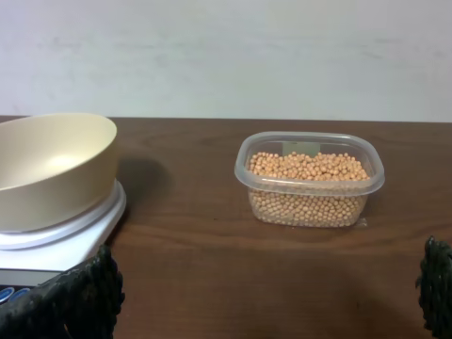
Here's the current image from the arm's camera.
If the bowl at [41, 158] were nudged toward the picture's centre line, which way would it travel, right or left? right
For a grab at the centre of this view, which way should the robot correct to get the scale at [14, 260], right or left? left
